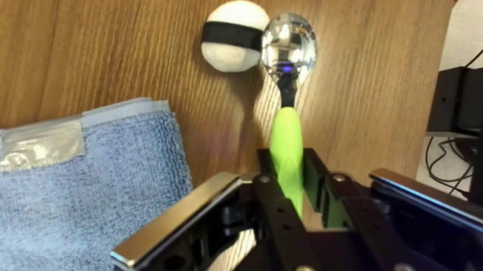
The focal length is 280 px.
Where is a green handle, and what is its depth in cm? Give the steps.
Position in the image: (285, 144)
Opposite edges: (273, 162), (302, 162)
Size in the image = 302 - 273 = 29 px
True size ≈ 1.6 cm
Depth = focal length * true size / size in the image = 280 * 1.6 / 29 = 15.4 cm
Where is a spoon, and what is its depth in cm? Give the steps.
Position in the image: (289, 42)
Opposite edges: (261, 59), (315, 61)
Size in the image = sqrt((315 - 261)^2 + (61 - 59)^2) = 54 px
True size ≈ 3.3 cm
Depth = focal length * true size / size in the image = 280 * 3.3 / 54 = 17.1 cm
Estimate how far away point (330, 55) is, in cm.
22.4
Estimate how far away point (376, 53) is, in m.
0.228
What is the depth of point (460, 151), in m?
1.066
